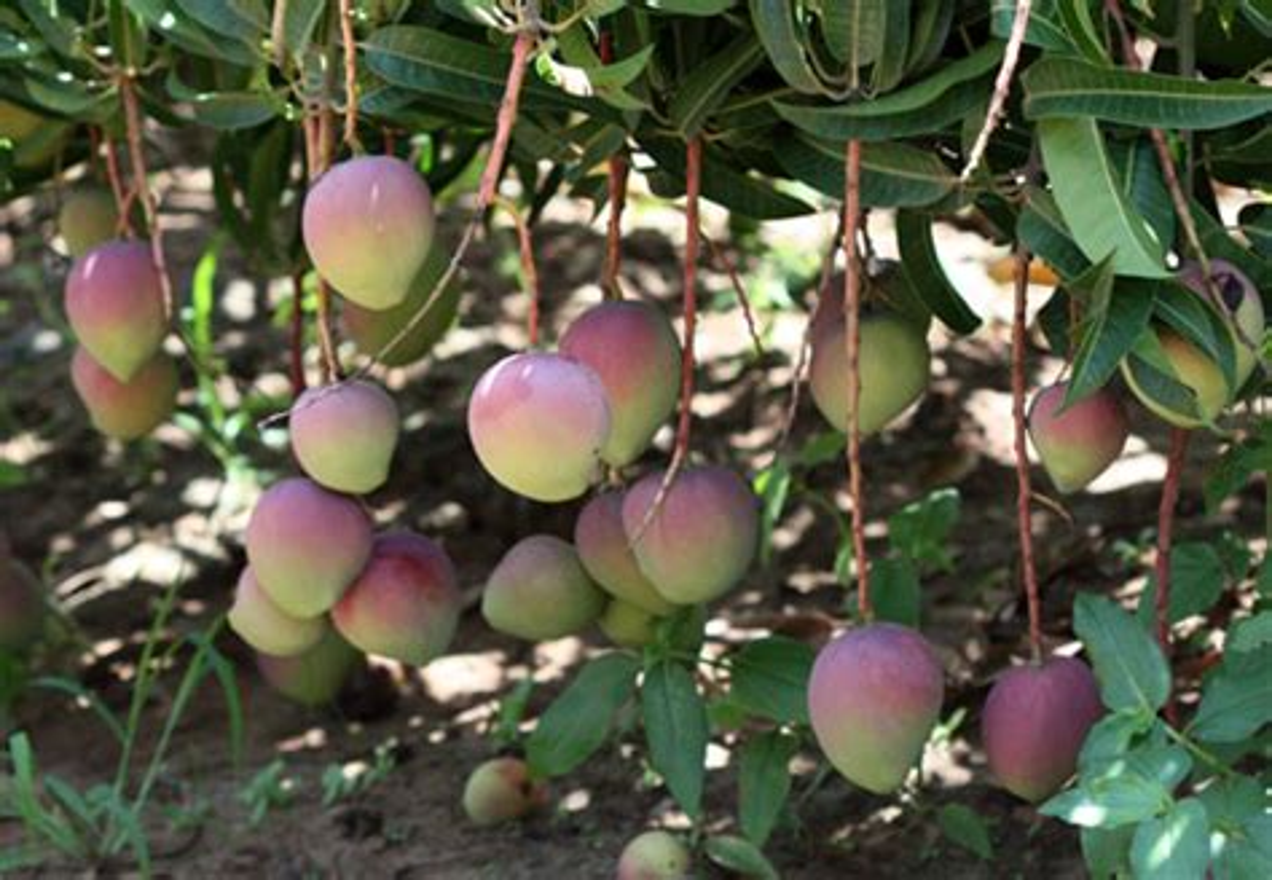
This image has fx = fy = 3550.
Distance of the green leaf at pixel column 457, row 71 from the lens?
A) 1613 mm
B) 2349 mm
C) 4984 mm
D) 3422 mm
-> B) 2349 mm
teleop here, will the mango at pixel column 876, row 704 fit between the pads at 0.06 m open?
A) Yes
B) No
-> B) No
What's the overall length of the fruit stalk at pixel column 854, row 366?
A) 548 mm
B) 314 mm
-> B) 314 mm
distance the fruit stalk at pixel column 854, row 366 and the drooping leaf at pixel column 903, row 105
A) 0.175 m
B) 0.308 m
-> A) 0.175 m
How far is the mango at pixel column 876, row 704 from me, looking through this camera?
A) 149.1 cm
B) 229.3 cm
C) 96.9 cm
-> B) 229.3 cm
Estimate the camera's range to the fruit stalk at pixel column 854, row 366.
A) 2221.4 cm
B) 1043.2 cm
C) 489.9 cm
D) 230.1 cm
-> D) 230.1 cm
